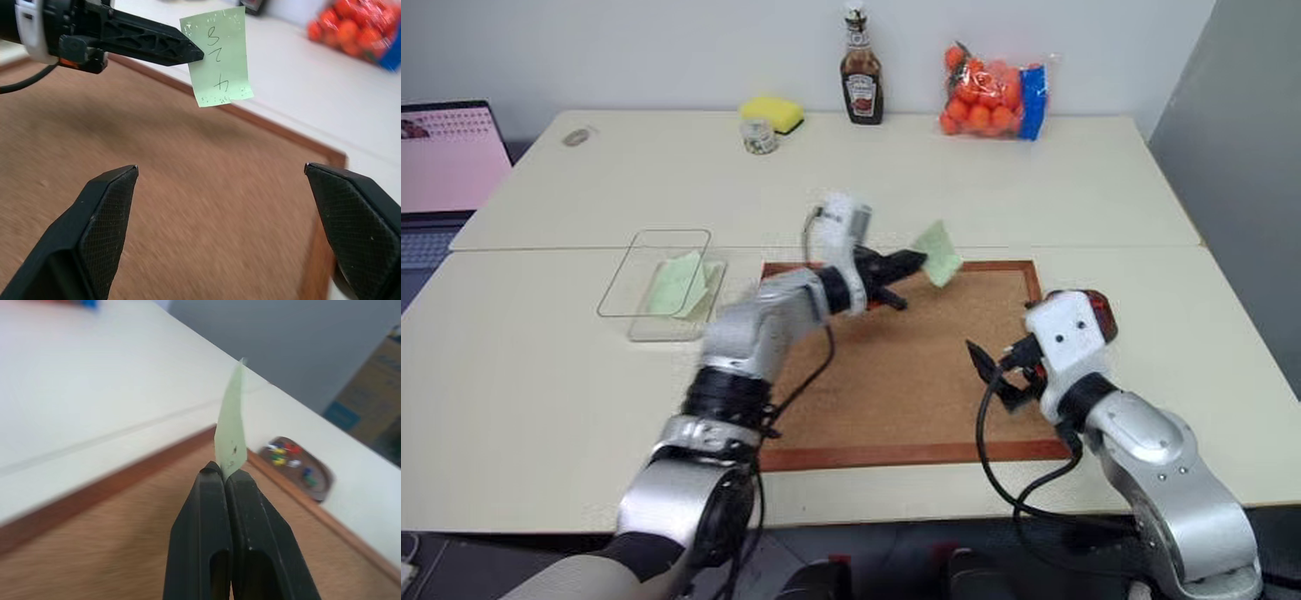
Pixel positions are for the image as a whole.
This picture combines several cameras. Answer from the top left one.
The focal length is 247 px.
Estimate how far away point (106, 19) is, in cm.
17.0
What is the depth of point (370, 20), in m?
0.477
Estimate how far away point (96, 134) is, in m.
0.247
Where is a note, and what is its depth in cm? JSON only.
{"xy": [218, 55], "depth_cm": 21.2}
